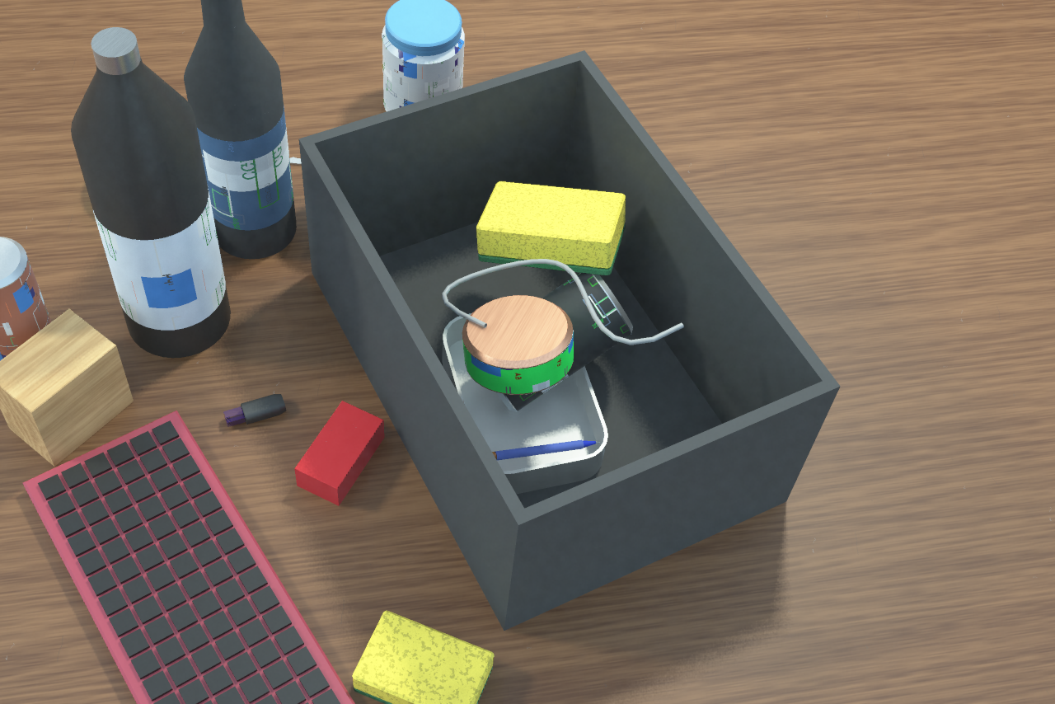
(1) how far away is the pen near (542, 449) from the camera in this shot
[cm] Answer in a sentence.
Solution: From the lens, the pen near (542, 449) is about 107.0 cm away.
(2) How far away does the surface at (570, 101) sit from the point where this was shot (cm)? Answer in a sentence.
Solution: From the lens, the surface at (570, 101) is about 117.2 cm away.
(3) What's the camera's distance to the sponge near (420, 665) (cm)? Answer in a sentence.
Solution: From where the picture was taken, the sponge near (420, 665) is about 96.5 cm away.
